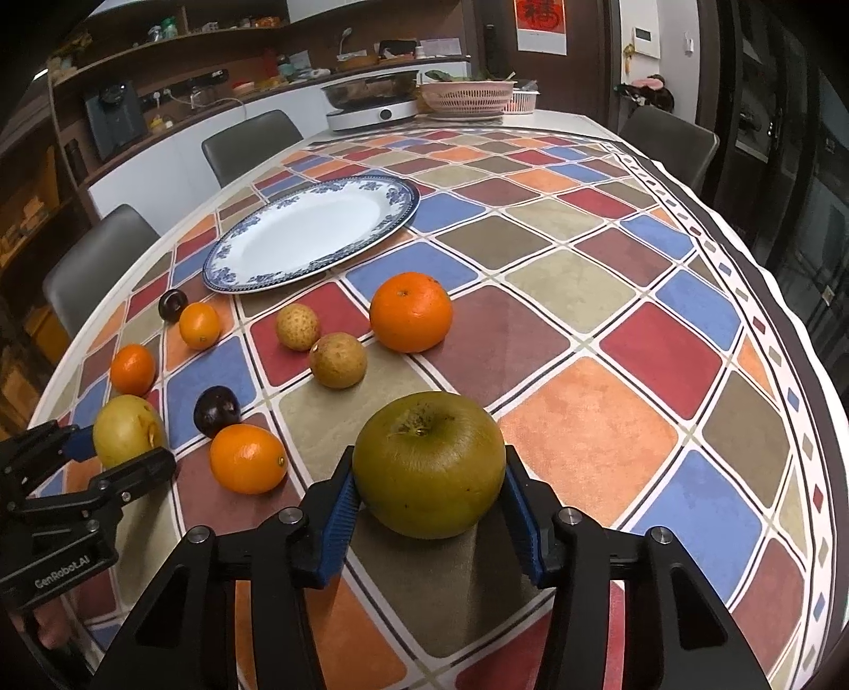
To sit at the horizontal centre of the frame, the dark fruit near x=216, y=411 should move right.
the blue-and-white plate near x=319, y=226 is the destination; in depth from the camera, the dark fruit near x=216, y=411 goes farther
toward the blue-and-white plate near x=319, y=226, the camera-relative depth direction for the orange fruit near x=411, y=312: farther
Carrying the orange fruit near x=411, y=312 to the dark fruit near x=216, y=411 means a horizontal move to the left in the frame.
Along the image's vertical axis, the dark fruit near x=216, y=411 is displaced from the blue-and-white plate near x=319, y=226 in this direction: down.
